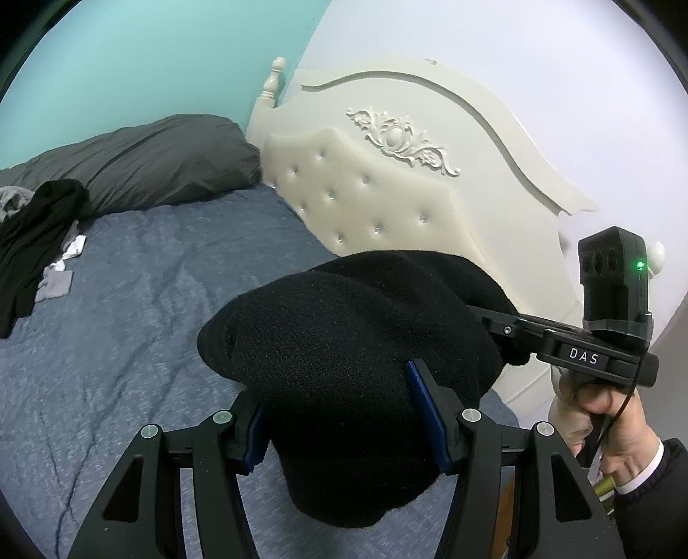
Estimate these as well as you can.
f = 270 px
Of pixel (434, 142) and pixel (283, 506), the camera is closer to pixel (283, 506).
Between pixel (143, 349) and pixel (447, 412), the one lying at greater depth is pixel (143, 349).
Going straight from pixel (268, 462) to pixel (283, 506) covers 0.07 m.
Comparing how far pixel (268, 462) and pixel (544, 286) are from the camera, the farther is pixel (544, 286).
